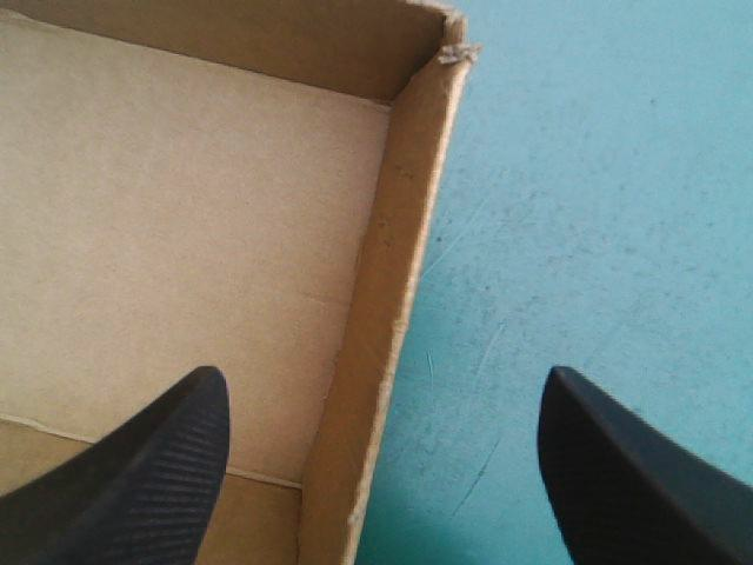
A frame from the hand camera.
offset from gripper axis to the box at pixel (178,199) ... 9.1 cm left / 0.4 cm up
end effector to the box at pixel (178,199) axial ... 15.1 cm
